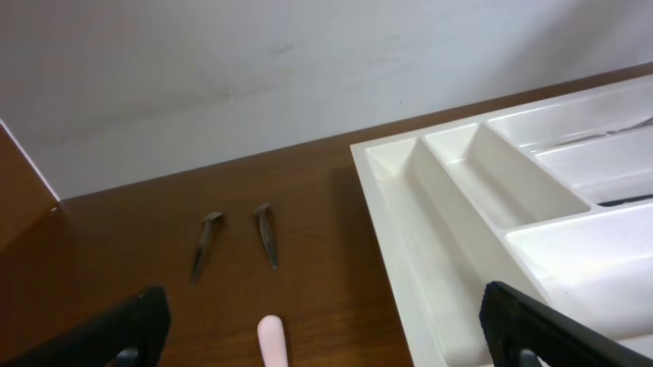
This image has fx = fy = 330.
Q: Current distance from fingertips to the slim metal utensil seen at 263,227? I need it in inches. Digits only.
A: 13.1
